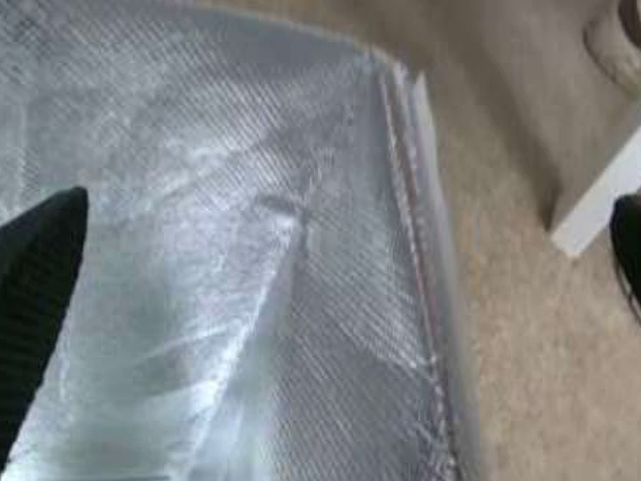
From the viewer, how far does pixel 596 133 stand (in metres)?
0.755

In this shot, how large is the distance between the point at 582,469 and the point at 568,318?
11.1 centimetres

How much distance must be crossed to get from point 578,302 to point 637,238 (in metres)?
0.508

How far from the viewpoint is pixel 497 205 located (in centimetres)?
61.8

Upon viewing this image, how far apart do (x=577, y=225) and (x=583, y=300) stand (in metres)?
0.052

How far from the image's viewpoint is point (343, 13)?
2.174ft

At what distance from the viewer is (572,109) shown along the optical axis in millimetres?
759

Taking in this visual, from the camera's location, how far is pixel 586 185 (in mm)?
586

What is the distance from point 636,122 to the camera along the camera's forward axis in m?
0.544

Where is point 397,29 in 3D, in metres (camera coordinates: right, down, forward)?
(0.082, -0.172, 0.690)

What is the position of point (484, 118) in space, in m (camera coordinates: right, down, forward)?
(0.171, -0.097, 0.678)

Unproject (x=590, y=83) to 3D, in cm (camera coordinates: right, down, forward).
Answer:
(33.6, -14.8, 80.3)

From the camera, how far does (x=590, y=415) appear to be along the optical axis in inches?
20.77

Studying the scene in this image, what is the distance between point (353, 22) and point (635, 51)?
39.2 centimetres

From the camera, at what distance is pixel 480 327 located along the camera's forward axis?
52.6 centimetres

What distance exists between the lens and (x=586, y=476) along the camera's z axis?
19.48 inches
